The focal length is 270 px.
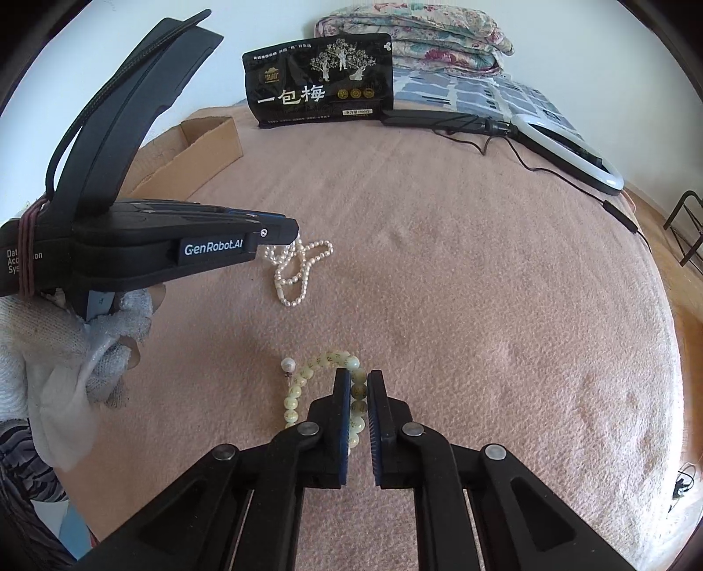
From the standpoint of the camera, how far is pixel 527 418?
132 millimetres

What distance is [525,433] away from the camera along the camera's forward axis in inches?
5.04

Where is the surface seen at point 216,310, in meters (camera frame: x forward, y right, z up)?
(0.186, -0.104, -0.005)

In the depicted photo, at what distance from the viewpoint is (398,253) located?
20.3 cm

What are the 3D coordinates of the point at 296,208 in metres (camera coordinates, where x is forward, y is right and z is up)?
(0.241, -0.054, 0.091)

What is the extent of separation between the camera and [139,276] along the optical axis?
6.3 centimetres

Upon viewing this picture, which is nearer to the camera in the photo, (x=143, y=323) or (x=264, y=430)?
(x=143, y=323)

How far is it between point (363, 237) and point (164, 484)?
0.24 m

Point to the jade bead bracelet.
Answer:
(303, 382)

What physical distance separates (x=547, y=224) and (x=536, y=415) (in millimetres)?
196

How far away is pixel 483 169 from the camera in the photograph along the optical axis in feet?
0.89

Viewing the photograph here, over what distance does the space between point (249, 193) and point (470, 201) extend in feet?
0.77

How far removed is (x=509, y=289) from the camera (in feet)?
0.59

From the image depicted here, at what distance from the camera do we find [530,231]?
213 millimetres

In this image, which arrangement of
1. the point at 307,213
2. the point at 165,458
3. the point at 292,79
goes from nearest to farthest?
the point at 165,458 < the point at 307,213 < the point at 292,79

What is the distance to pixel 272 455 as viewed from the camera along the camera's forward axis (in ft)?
0.20

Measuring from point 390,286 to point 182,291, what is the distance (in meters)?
0.17
